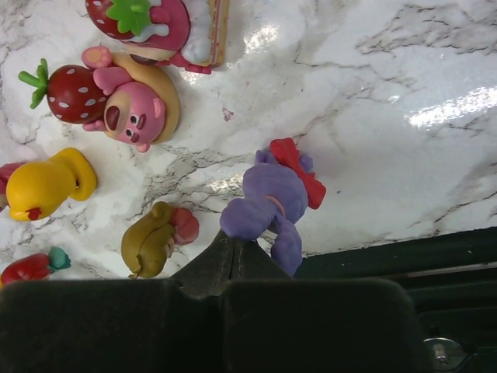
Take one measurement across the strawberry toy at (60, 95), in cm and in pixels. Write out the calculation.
Real span: about 2.7 cm
Edges: (57, 117), (66, 65)
Apparent span = sqrt((66 - 57)^2 + (117 - 65)^2) = 53 px
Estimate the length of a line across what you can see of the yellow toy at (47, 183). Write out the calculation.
Real span: about 3.3 cm
Edges: (38, 162), (58, 207)
Apparent span = sqrt((58 - 38)^2 + (207 - 162)^2) = 49 px
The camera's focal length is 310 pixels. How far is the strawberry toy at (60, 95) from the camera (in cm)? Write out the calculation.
Depth = focal length * real span / apparent span = 310 * 2.7 / 53 = 15.8 cm
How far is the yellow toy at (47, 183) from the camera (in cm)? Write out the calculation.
Depth = focal length * real span / apparent span = 310 * 3.3 / 49 = 20.9 cm
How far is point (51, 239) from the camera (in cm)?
28.7
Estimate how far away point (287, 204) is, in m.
0.150
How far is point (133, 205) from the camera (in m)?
0.239
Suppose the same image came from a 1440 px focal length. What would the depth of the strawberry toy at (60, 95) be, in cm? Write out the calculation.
Depth = focal length * real span / apparent span = 1440 * 2.7 / 53 = 73.4 cm
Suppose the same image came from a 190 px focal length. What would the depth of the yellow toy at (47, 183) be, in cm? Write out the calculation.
Depth = focal length * real span / apparent span = 190 * 3.3 / 49 = 12.8 cm
